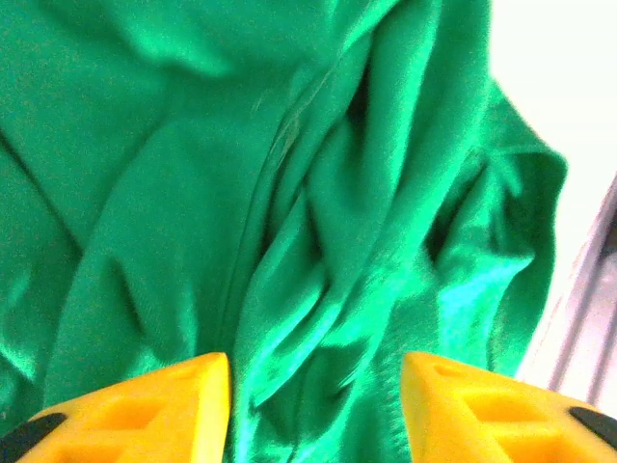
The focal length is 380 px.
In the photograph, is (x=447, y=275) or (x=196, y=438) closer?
(x=196, y=438)

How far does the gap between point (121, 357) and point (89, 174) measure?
5.5cm

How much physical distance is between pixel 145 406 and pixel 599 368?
0.267 meters

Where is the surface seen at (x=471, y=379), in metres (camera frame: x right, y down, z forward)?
(0.032, 0.029, 0.074)

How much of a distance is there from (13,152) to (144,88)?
43 millimetres

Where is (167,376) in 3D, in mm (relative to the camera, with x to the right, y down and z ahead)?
(-29, 30, 78)

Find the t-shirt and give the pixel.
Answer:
[290, 193]

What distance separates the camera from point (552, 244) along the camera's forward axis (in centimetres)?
19.1

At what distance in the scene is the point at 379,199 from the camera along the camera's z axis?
4.78 inches

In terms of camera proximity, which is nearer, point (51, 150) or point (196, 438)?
point (196, 438)

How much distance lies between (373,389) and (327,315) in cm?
4.3

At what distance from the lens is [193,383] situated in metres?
0.075

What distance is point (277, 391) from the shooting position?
0.116m

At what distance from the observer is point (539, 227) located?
0.638 ft

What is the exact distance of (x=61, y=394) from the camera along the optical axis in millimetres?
99

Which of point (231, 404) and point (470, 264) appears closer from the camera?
point (231, 404)

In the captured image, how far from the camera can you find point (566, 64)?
0.321m

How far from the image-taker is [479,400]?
0.071 meters
